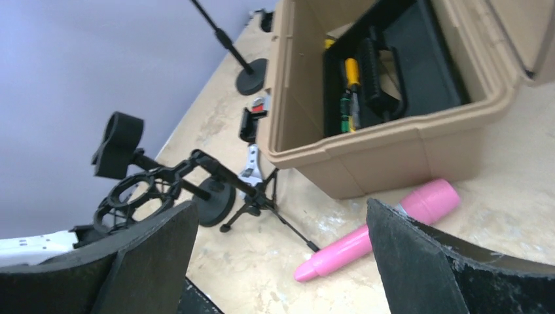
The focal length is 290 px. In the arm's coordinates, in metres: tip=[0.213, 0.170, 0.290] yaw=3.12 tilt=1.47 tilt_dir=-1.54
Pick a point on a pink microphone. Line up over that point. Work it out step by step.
Pink microphone: at (430, 202)
Going straight down, the gripper lands at: (393, 301)
Gap right in the image ~ 0.075 m
Gap up in the image ~ 0.093 m
Image right, in the arm's axes = (cos(yaw), sin(yaw)) = (cos(3.12), sin(3.12)) = (-1.000, 0.022)
Image up, in the arm's axes = (-sin(yaw), cos(yaw)) = (-0.022, -1.000)
Move = gap right * image right + gap up * image up = 0.075 * (-1.000, 0.022) + 0.093 * (-0.022, -1.000) = (-0.077, -0.091) m
Goal = tip + move = (0.213, 0.170) + (-0.077, -0.091) = (0.136, 0.079) m
Length of the move = sqrt((-0.077)**2 + (-0.091)**2) = 0.119 m
Lined up to begin with (within 0.02 m)? 0.119 >= 0.02, so no
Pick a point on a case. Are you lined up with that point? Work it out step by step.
Case: at (413, 150)
Going straight down, the gripper lands at: (393, 301)
Gap right in the image ~ 0.074 m
Gap up in the image ~ 0.116 m
Image right, in the arm's axes = (cos(yaw), sin(yaw)) = (cos(3.12), sin(3.12)) = (-1.000, 0.022)
Image up, in the arm's axes = (-sin(yaw), cos(yaw)) = (-0.022, -1.000)
Move = gap right * image right + gap up * image up = 0.074 * (-1.000, 0.022) + 0.116 * (-0.022, -1.000) = (-0.077, -0.114) m
Goal = tip + move = (0.213, 0.170) + (-0.077, -0.114) = (0.136, 0.056) m
Length of the move = sqrt((-0.077)**2 + (-0.114)**2) = 0.138 m
Lined up (within 0.02 m)? 0.138 >= 0.02, so no
